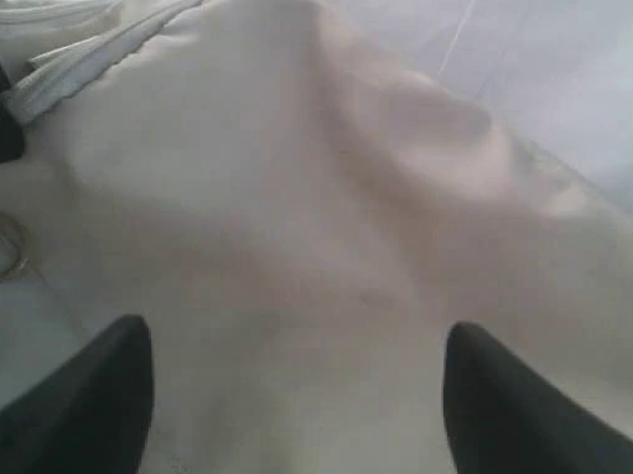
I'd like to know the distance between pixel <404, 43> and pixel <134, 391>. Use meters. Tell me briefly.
Approximately 0.640 m.
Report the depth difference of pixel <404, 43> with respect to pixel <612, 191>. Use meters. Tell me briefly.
0.095 m farther.
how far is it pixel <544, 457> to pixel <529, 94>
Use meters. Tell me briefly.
Best guess: 0.584 m.
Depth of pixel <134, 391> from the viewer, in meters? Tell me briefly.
That's 0.107 m.
